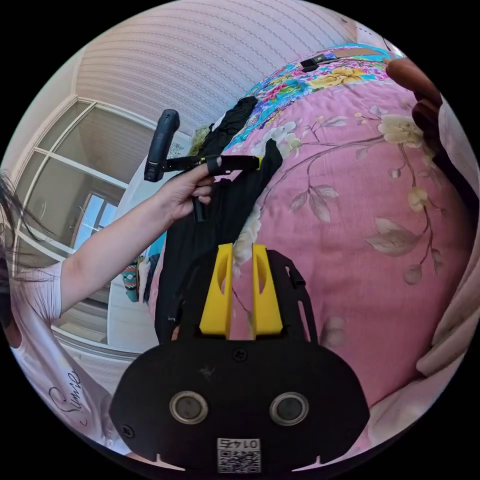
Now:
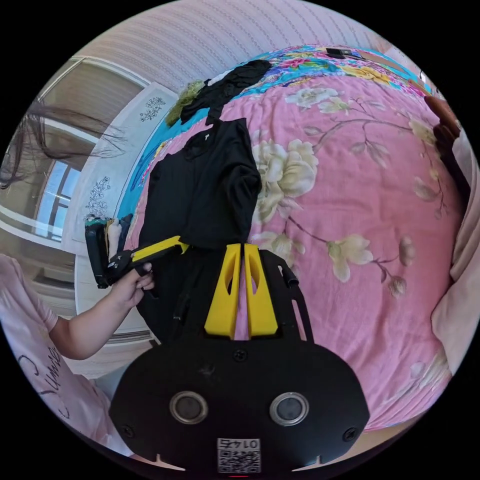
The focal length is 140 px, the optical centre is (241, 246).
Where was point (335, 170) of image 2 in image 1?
[270, 236]
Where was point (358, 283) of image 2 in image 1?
hidden
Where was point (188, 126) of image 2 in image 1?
hidden
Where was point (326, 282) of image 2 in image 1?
hidden
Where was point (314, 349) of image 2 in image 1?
on the gripper
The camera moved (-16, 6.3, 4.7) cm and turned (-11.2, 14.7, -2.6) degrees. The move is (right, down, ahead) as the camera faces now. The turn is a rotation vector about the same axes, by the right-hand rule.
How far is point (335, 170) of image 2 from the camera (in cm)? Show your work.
In image 1: (270, 236)
Lens distortion: too large to triangulate
Estimated depth ~ 17.6 cm
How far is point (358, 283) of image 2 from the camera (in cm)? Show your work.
In image 1: hidden, so can't triangulate
Estimated depth ~ 13.3 cm
